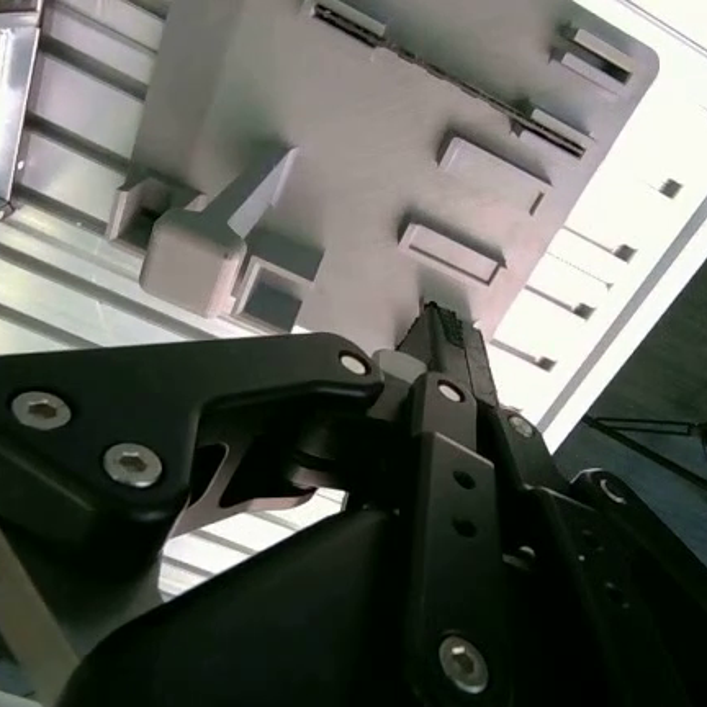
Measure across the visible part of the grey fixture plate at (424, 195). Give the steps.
Actual span ≈ 23.9 cm
Opposite edges: (130, 175), (591, 175)
Apparent span = 591 - 130 = 461 px
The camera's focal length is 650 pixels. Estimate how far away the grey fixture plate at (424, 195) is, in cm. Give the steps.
Depth = focal length * actual span / apparent span = 650 * 23.9 / 461 = 33.7 cm
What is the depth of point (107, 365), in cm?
8.9
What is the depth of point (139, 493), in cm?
7.3
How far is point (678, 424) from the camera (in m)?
1.316
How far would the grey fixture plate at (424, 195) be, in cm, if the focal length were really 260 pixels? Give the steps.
Depth = focal length * actual span / apparent span = 260 * 23.9 / 461 = 13.5 cm
